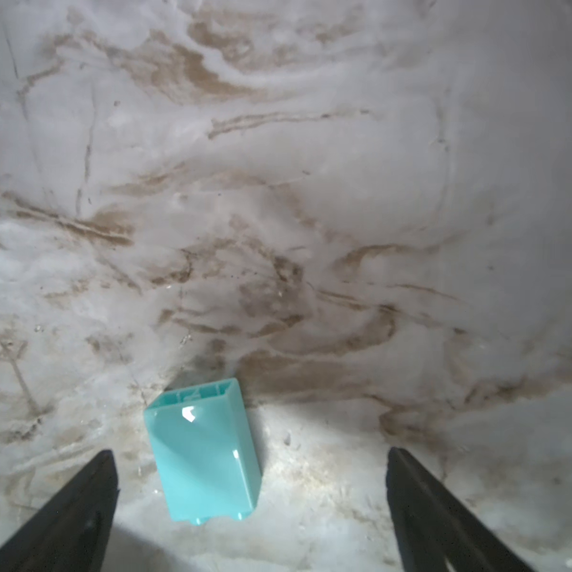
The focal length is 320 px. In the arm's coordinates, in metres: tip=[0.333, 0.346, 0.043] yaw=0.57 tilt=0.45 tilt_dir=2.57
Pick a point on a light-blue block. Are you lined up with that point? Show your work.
Light-blue block: at (198, 427)
Going straight down, the gripper lands at: (268, 427)
Error right in the image ~ -0.021 m
Error up in the image ~ 0.005 m
Image right, in the arm's axes = (cos(yaw), sin(yaw)) = (cos(0.57), sin(0.57)) = (0.842, 0.540)
Image up, in the arm's axes = (-sin(yaw), cos(yaw)) = (-0.540, 0.842)
Move = error right * image right + error up * image up = -0.021 * (0.842, 0.540) + 0.005 * (-0.540, 0.842) = (-0.020, -0.007) m
Goal = tip + move = (0.333, 0.346) + (-0.020, -0.007) = (0.313, 0.339) m
Distance to move = sqrt((-0.020)**2 + (-0.007)**2) = 0.021 m
Lined up (within 0.02 m)? 0.021 >= 0.02, so no
